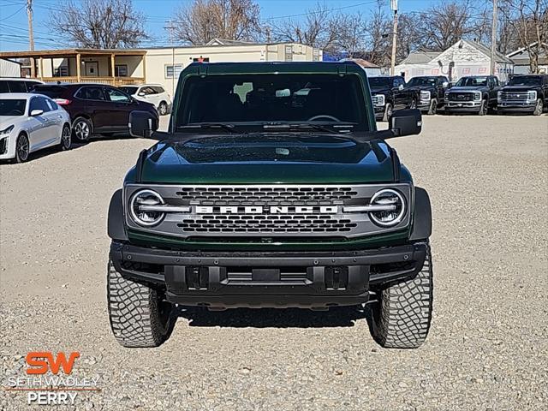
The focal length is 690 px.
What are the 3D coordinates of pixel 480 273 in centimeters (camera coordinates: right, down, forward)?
(187, 62, 627)

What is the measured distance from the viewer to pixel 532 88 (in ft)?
99.6

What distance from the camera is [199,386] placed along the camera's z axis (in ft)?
13.2

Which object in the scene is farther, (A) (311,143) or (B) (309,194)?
(A) (311,143)

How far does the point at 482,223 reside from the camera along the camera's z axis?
838cm

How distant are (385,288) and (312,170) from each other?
93 cm

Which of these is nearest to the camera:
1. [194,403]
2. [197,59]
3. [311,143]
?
[194,403]

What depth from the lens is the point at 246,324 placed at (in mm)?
5023

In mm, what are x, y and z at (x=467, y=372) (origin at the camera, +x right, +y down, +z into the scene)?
(1172, 1016, 4199)

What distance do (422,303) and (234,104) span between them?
2.20 m

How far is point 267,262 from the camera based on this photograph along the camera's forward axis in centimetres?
378

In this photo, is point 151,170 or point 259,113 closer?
point 151,170

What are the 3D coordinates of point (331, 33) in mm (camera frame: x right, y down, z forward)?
(6550, -19457, 78375)

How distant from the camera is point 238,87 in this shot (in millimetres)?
5488

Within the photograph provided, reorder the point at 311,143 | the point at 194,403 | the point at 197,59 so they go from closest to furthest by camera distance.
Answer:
the point at 194,403 < the point at 311,143 < the point at 197,59

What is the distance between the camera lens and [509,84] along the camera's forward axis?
104 ft

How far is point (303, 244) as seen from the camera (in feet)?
12.6

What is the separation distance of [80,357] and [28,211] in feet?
17.0

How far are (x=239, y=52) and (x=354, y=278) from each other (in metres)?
38.6

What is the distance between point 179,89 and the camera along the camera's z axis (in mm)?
5520

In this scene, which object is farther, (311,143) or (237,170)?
(311,143)

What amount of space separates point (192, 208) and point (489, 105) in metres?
30.1

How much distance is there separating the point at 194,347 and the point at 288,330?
704 millimetres
